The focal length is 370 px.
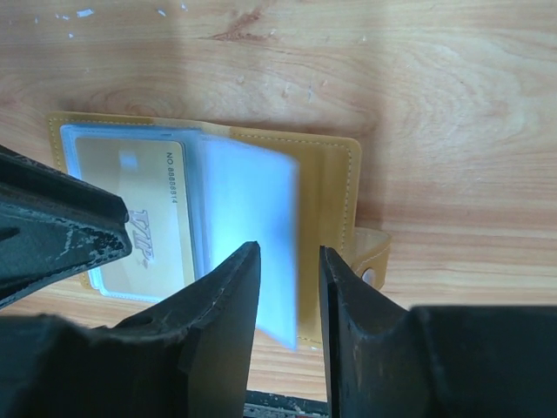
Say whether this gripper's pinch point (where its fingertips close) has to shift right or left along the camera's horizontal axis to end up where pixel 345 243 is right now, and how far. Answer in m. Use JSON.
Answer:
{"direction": "right", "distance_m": 0.026}

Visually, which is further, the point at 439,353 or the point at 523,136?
the point at 523,136

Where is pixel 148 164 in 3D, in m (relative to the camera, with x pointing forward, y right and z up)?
(0.178, -0.060, 0.021)

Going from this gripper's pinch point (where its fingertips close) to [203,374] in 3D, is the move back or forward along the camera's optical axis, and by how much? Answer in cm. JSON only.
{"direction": "back", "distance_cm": 7.6}

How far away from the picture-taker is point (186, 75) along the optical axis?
0.172 meters

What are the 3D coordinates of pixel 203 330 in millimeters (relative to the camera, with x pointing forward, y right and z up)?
(73, -14, -23)

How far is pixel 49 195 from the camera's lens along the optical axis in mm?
140

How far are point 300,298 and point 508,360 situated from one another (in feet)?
0.475

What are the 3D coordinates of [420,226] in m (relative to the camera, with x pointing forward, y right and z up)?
(0.168, 0.066, -0.008)

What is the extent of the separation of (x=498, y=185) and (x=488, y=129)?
25 millimetres

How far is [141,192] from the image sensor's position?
0.184 m

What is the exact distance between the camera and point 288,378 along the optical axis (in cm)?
22.2

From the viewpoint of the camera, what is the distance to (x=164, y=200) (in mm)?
183

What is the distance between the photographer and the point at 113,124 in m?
0.185

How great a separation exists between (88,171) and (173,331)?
145mm

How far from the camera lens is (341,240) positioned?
16.5 centimetres

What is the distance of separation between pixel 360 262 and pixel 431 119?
6.7cm

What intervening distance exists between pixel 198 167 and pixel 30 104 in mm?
100

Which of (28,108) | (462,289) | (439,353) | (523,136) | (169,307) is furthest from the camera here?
(28,108)

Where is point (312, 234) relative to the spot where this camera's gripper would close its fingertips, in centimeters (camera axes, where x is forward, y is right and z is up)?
(1.6, 1.1, 0.6)

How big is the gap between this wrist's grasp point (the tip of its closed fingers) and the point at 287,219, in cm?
1.7

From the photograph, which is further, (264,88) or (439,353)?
(264,88)

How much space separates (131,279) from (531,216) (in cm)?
19.8

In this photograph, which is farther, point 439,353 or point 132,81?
point 132,81

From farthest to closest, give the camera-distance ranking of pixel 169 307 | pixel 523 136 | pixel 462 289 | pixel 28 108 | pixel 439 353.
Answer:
pixel 28 108
pixel 462 289
pixel 523 136
pixel 169 307
pixel 439 353

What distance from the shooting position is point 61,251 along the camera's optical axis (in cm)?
13.4

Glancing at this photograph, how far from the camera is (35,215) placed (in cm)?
12.3
